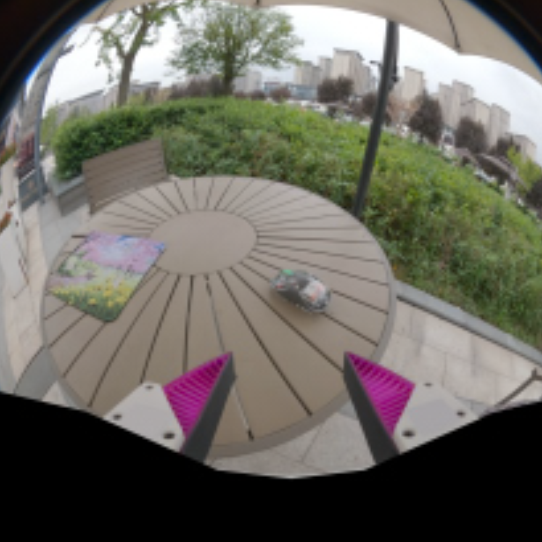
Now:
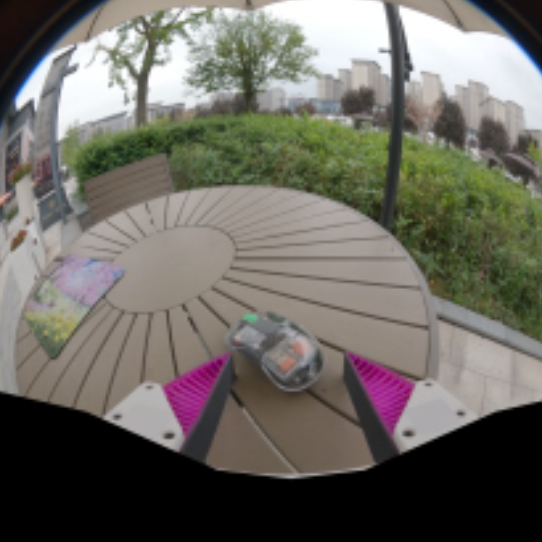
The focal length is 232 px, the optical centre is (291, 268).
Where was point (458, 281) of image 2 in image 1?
[419, 268]
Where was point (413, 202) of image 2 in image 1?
[381, 195]
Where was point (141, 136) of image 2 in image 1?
[123, 115]
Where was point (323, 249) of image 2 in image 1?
[317, 234]
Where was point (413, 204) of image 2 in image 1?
[380, 197]
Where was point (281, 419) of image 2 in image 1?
[311, 329]
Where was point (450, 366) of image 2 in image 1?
[410, 341]
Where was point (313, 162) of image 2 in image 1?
[289, 152]
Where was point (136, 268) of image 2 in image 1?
[175, 242]
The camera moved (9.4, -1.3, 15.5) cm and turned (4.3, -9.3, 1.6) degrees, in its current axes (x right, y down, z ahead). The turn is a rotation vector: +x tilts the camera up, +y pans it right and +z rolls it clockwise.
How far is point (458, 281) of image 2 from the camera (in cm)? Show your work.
Match in image 1: (419, 268)
Lens distortion: too large to triangulate
Estimated depth ≈ 138.0 cm
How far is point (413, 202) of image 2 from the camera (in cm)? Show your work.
Match in image 1: (381, 195)
Lens distortion: too large to triangulate
Estimated depth ≈ 142.4 cm
